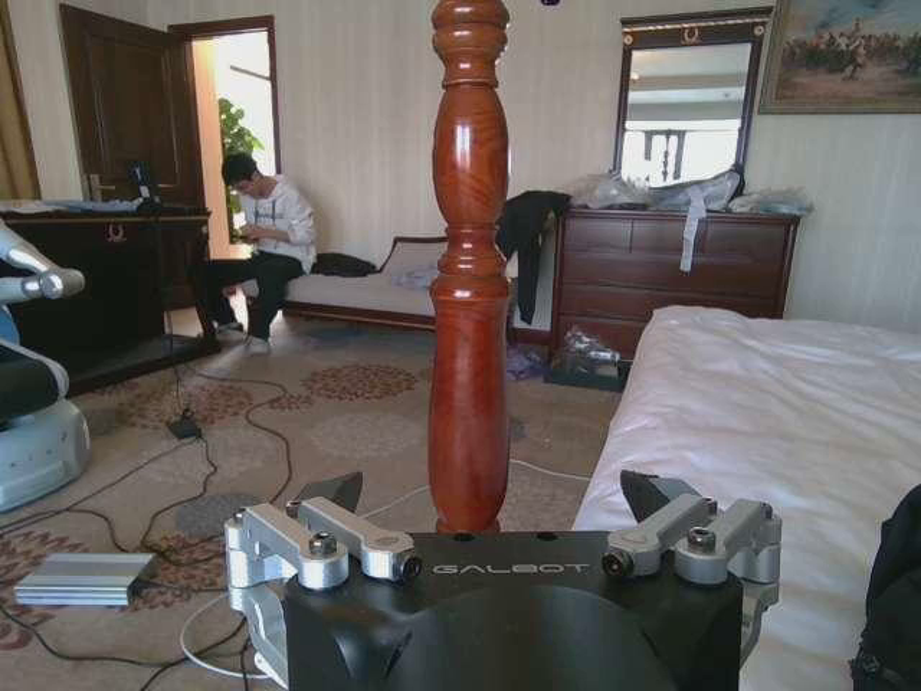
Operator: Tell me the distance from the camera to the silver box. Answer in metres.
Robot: 1.3m
